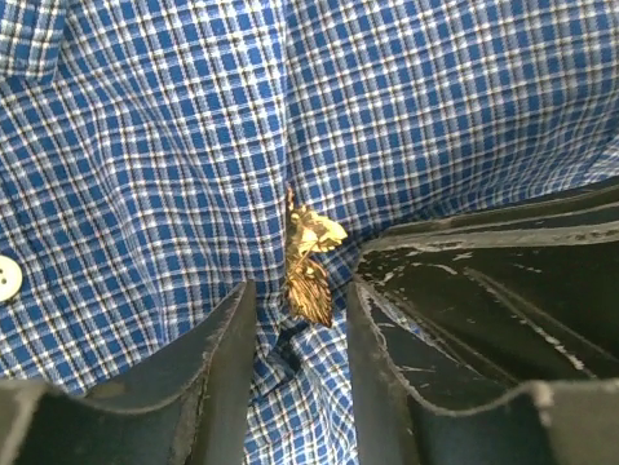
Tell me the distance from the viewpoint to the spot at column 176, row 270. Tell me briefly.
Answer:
It's about 146 millimeters away.
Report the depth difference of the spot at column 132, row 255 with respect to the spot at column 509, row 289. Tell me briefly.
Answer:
The gap is 22 millimeters.
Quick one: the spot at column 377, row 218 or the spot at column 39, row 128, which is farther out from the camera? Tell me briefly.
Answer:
The spot at column 377, row 218 is farther.
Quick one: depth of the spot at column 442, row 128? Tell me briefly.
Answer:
Maybe 156 millimeters.
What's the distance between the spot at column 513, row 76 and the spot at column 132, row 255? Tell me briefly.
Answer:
It comes to 126 millimeters.
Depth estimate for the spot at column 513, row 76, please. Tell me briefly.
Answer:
Approximately 151 millimeters.
